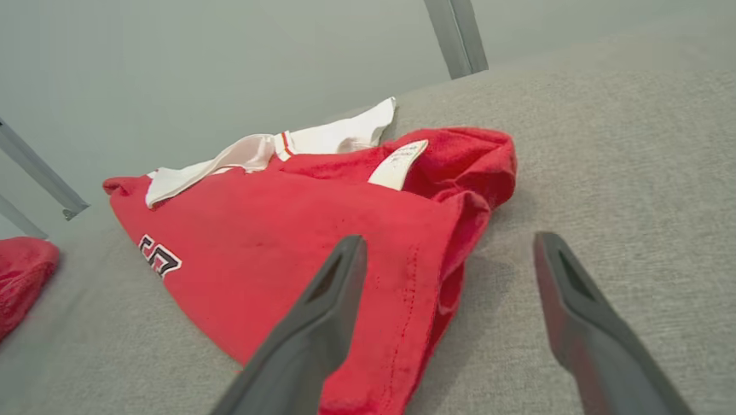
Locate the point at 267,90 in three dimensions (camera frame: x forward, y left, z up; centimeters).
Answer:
(84.7, 18.9, 22.3)

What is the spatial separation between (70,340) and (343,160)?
0.24m

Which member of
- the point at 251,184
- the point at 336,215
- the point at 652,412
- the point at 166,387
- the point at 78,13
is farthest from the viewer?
the point at 78,13

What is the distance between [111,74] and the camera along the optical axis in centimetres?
90.0

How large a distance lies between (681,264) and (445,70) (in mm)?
640

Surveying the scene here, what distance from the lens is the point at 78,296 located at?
1.275 ft

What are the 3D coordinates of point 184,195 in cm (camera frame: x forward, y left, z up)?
(38.0, 15.2, 1.0)

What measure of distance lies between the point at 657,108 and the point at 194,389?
314mm

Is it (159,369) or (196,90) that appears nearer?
(159,369)

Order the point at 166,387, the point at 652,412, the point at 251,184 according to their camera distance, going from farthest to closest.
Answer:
the point at 251,184
the point at 166,387
the point at 652,412

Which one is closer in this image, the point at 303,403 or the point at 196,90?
the point at 303,403

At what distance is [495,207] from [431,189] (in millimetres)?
36

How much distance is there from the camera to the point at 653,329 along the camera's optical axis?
0.479 ft

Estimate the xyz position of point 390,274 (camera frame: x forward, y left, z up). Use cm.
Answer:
(18.2, -1.0, -2.9)

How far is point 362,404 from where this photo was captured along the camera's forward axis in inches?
6.86

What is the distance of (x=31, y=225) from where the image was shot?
107.3 cm

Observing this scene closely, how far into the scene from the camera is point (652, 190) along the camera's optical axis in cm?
19.2

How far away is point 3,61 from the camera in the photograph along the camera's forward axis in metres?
0.94

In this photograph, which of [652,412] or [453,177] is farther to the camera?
[453,177]

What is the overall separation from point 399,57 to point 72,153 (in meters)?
0.81

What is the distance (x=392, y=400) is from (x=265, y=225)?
13.8 cm

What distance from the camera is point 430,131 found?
0.23 metres

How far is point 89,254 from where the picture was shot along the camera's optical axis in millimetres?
454
